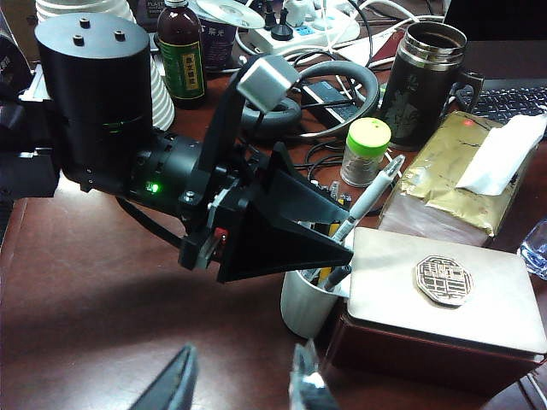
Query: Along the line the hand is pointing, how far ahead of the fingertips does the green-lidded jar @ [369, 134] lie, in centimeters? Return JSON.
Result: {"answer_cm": 38.1}
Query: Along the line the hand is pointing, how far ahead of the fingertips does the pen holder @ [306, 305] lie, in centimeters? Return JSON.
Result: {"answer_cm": 17.0}
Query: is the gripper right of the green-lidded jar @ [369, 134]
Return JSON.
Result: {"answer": false}
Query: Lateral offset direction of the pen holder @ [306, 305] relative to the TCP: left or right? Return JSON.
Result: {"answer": "right"}
